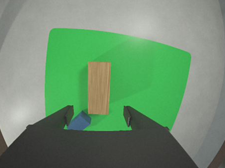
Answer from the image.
[request] Estimate depth: the block near (x=98, y=87).
(a) 13.0 cm
(b) 23.5 cm
[reply] b
[request] The surface at (x=207, y=80) is how far from the camera?
(a) 32.1 cm
(b) 10.0 cm
(c) 17.9 cm
[reply] a
[request] camera to the surface at (x=31, y=94) distance pls
(a) 6.0 cm
(b) 13.1 cm
(c) 28.4 cm
(d) 61.6 cm
[reply] c
[request] How much more distant from the viewpoint is the surface at (x=181, y=82) than the surface at (x=81, y=12)?
(a) 6.3 cm
(b) 9.3 cm
[reply] a
